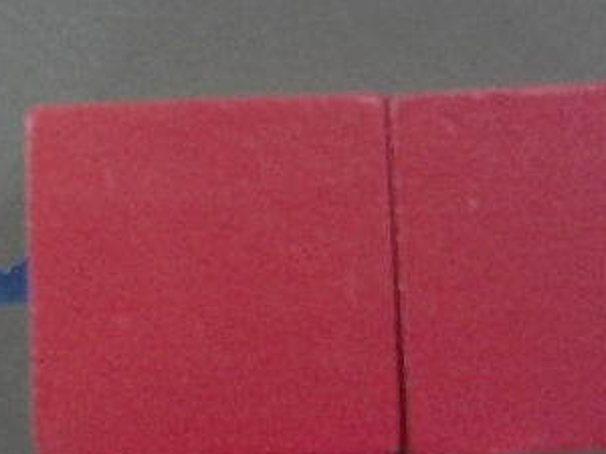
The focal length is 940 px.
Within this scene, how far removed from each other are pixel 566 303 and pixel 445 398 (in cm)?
2.1

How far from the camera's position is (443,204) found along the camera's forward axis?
13.4cm

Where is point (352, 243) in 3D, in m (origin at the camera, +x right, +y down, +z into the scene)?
(0.007, 0.002, 0.133)

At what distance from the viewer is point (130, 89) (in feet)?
0.582

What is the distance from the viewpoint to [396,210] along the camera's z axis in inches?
5.26

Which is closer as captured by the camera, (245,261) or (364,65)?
(245,261)

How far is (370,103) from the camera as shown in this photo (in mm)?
133

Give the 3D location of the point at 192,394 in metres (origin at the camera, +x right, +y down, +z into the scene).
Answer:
(-0.015, 0.023, 0.131)

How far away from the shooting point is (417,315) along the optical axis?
0.134 m

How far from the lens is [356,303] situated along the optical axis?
0.438ft

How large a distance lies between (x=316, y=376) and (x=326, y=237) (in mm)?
19

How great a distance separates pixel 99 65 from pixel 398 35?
0.191 feet

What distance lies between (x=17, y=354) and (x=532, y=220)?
9.9cm

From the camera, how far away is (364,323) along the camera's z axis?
0.134 m

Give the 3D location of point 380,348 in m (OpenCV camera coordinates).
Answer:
(0.010, 0.017, 0.134)

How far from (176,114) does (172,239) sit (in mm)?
18

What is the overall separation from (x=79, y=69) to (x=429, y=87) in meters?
0.068

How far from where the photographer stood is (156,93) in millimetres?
178

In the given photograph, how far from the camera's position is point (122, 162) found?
0.423ft

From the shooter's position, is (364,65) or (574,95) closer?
(574,95)
